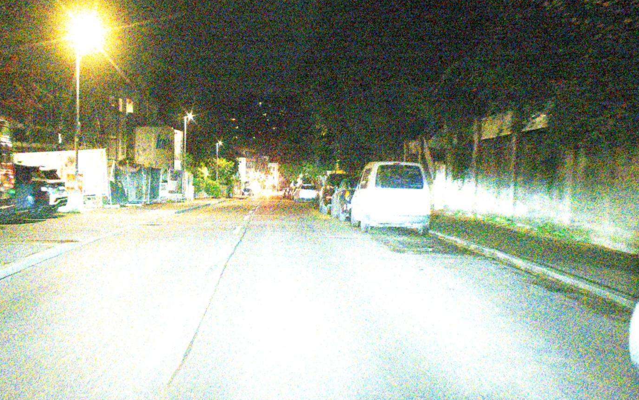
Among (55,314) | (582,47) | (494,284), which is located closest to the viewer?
(55,314)

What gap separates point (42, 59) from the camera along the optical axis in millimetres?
38944

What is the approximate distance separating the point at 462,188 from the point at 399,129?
46.8 ft

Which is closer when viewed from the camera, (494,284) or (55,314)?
(55,314)

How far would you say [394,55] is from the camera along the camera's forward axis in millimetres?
29292

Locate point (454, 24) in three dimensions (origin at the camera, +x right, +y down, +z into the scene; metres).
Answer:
(4.43, -5.47, 24.56)

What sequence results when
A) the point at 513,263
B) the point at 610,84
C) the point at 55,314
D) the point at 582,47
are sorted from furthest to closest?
the point at 582,47
the point at 610,84
the point at 513,263
the point at 55,314

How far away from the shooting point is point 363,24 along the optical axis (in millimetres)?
26179

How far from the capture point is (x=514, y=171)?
20.4 m

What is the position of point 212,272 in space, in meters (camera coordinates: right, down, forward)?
(-1.58, 1.01, 11.02)

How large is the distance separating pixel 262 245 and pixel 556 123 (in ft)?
23.9

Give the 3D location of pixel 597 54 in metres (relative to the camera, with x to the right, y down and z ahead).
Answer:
(5.04, -2.52, 13.67)

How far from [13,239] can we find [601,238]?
37.7ft

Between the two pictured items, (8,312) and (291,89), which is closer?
(8,312)

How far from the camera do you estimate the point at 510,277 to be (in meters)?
11.0

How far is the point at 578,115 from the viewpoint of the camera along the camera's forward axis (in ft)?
49.0

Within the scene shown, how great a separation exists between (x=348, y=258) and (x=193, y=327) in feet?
19.8

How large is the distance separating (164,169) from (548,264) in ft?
131

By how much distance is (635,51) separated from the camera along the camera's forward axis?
44.9 ft

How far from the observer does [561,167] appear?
55.5 ft

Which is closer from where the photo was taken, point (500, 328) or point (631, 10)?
point (500, 328)

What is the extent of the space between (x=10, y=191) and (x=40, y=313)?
476 inches

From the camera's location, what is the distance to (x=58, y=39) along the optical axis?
124 ft
